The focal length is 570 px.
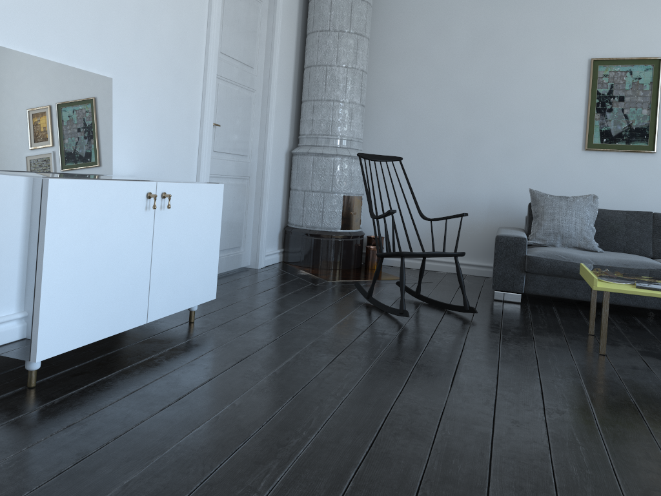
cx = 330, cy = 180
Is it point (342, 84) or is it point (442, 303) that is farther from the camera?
point (342, 84)

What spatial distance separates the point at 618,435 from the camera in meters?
1.92

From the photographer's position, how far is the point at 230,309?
3302 millimetres

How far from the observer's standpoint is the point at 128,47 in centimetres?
306

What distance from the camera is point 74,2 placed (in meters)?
2.68

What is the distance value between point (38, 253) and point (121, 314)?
510mm

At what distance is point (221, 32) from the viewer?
412cm

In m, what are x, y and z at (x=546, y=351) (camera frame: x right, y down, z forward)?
(1.10, 0.87, 2.89)

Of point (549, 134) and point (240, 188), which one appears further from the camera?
point (549, 134)

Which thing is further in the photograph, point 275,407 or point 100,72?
point 100,72

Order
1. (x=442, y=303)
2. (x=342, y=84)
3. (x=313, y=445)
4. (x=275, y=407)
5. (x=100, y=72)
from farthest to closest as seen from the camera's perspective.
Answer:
(x=342, y=84) > (x=442, y=303) > (x=100, y=72) > (x=275, y=407) > (x=313, y=445)

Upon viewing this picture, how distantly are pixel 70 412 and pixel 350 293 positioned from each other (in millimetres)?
2447

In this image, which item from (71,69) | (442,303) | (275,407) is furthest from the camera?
(442,303)

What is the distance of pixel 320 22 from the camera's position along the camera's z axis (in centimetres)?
516

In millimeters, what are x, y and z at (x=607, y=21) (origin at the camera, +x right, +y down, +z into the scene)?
(2435, -1395, 5005)

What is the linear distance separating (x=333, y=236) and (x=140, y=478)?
11.9 ft

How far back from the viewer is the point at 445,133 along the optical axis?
5411mm

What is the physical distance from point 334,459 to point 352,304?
207 centimetres

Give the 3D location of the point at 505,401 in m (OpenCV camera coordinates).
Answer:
(0.66, 0.84, 2.16)

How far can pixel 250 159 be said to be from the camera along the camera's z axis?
186 inches

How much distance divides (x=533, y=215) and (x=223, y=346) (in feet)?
9.83

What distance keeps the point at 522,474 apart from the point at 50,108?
233 centimetres

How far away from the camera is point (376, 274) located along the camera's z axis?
373 centimetres
